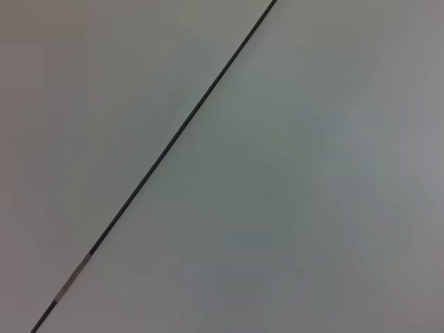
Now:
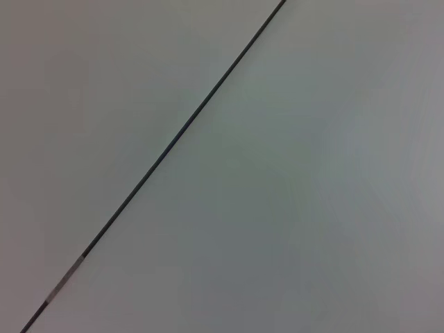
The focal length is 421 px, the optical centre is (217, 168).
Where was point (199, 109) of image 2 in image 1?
[198, 107]
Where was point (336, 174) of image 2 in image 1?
[334, 166]
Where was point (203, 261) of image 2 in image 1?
[207, 256]
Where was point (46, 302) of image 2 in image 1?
[55, 301]
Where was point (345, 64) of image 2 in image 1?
[341, 57]
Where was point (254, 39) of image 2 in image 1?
[249, 35]
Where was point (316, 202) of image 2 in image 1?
[316, 194]
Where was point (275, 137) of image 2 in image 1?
[273, 131]
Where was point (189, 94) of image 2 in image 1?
[187, 92]
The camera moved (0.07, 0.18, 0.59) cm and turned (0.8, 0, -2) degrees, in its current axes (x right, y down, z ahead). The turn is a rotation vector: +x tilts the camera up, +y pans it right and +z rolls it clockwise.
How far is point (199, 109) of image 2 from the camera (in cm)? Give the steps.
In image 1: (198, 107)
Lens distortion: small
Corrected for the turn = (198, 107) rotated by (-0.8, 0, 2) degrees = (200, 112)
Disparity in y = 112 - 109 = 3 px, too small to triangulate
Depth by eye ≈ 39.5 cm
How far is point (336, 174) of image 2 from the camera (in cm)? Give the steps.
In image 1: (334, 166)
Lens distortion: small
Corrected for the turn = (334, 166) rotated by (-0.8, 0, 2) degrees = (334, 176)
Disparity in x = 334 - 336 = -2 px, too small to triangulate
Depth by eye ≈ 40.6 cm
